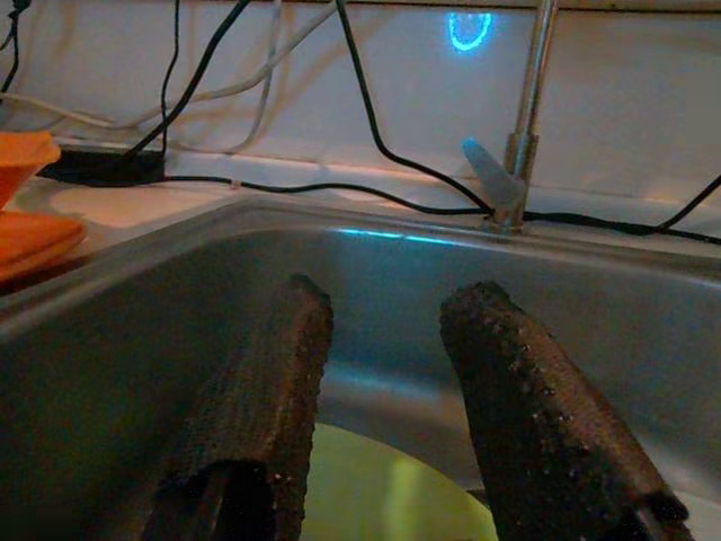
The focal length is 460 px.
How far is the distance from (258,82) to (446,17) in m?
0.199

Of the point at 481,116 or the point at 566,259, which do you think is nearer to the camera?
the point at 566,259

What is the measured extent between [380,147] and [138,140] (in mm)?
313

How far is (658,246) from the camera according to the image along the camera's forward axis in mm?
416

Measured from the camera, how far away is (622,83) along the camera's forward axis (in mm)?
413

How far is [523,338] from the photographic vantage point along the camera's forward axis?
0.242 ft

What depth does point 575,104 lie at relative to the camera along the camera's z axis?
0.428 metres

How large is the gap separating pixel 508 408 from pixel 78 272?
0.272 meters

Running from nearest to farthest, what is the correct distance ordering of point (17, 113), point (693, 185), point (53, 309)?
1. point (53, 309)
2. point (693, 185)
3. point (17, 113)

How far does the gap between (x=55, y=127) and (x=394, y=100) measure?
43.9cm

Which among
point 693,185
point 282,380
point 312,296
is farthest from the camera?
point 693,185

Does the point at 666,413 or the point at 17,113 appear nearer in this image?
the point at 666,413

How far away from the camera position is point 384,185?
48.9cm

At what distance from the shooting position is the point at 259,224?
1.347ft

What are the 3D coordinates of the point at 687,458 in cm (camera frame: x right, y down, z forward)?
(26.8, 16.0, 36.3)

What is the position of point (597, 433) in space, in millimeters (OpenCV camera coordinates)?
(31, 22, 59)

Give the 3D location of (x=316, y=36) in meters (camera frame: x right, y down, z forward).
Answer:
(-0.044, -0.228, 0.449)

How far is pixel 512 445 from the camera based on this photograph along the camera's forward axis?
70 mm

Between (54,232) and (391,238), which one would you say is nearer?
(54,232)

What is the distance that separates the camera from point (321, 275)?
1.393 feet

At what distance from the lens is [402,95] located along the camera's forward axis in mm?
453

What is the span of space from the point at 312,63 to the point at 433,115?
5.35 inches

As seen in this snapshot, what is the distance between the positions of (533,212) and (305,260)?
242 mm
